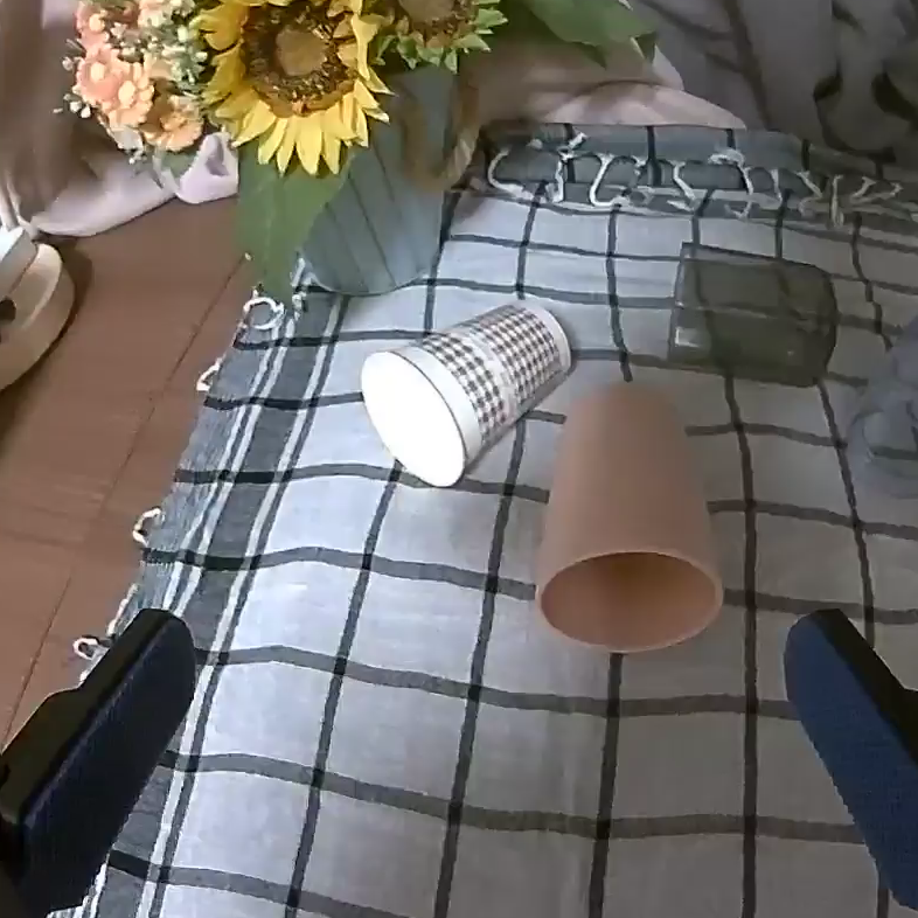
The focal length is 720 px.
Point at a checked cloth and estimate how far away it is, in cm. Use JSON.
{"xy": [442, 864], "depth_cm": 23.9}
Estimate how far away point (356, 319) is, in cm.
45.3
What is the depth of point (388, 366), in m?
0.336
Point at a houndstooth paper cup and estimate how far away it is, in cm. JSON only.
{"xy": [442, 395], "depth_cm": 32.0}
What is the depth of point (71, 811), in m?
0.062
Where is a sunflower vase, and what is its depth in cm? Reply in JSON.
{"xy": [377, 231], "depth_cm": 42.7}
